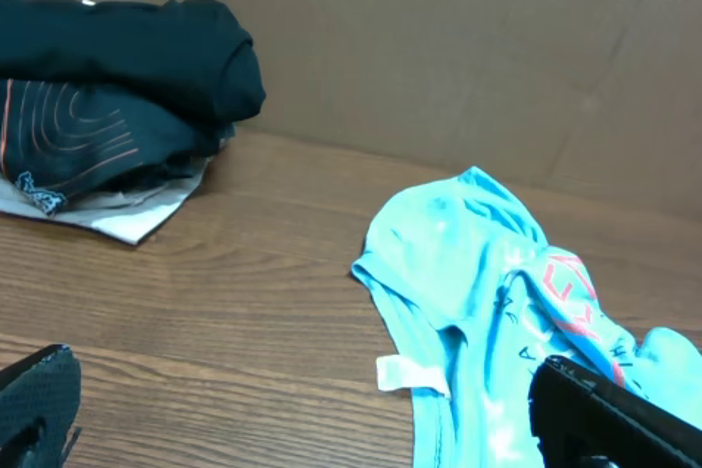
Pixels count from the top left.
If the end effector travels 20 cm straight along where it's pointed, does it stop short of the cloth near 171,49? Return a boolean.
=> True
left or right for the cloth near 171,49
Reply in plain English.
=> Looks like left.
In the wrist cam, what up/down offset separates the end effector's pointing axis from the cloth near 171,49? Give it in centimetres. Reply in plain English.
=> 1.5 cm up relative to the gripper axis.
